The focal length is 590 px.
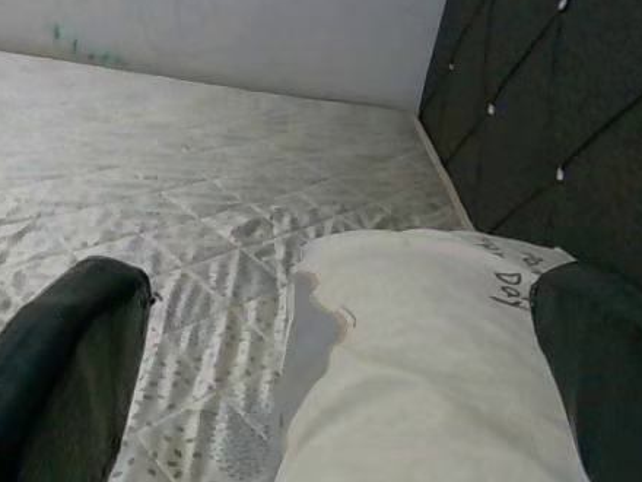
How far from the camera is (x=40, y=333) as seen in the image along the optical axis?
6.9cm

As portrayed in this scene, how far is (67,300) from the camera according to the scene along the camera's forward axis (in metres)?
0.08

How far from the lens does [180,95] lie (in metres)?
1.26

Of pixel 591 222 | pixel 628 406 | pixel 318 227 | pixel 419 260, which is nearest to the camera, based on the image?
pixel 628 406

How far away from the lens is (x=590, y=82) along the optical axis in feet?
2.26

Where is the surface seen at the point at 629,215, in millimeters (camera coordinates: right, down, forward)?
(304, -25, 598)

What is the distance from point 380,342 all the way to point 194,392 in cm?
22.1

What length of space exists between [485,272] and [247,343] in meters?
0.28

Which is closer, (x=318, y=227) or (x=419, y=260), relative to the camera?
(x=419, y=260)

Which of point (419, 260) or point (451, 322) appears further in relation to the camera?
point (419, 260)

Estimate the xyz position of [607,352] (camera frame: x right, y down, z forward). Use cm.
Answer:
(4.0, 1.6, 8.5)

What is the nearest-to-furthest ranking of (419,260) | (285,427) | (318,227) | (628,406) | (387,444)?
(628,406) < (387,444) < (285,427) < (419,260) < (318,227)

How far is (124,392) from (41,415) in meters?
0.03

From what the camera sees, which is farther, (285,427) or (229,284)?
(229,284)

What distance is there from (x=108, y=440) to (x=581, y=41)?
76.6 cm

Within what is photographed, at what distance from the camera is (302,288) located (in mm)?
633

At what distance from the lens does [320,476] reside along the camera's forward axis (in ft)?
1.29

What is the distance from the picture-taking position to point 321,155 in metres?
1.11

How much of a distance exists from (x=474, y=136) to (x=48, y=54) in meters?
0.98

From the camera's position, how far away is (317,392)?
45.9 cm

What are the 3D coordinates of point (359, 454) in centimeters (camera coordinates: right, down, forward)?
(2.5, 14.1, 39.1)

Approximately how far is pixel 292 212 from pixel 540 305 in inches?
32.16

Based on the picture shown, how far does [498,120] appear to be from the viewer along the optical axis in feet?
3.05
